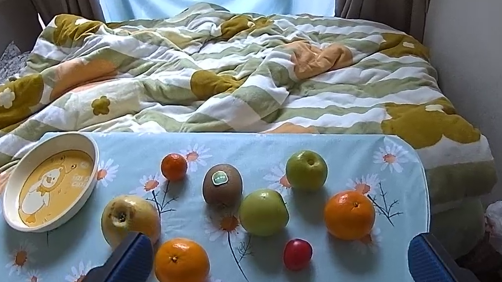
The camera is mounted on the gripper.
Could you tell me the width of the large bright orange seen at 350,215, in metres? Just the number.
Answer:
0.056
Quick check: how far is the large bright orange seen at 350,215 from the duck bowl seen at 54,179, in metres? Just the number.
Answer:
0.453
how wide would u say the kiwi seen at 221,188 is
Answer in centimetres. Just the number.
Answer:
4.9
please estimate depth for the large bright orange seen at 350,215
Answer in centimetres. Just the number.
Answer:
31.3
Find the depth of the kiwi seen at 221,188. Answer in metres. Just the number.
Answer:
0.355
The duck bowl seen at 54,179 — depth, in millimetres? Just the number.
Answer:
398
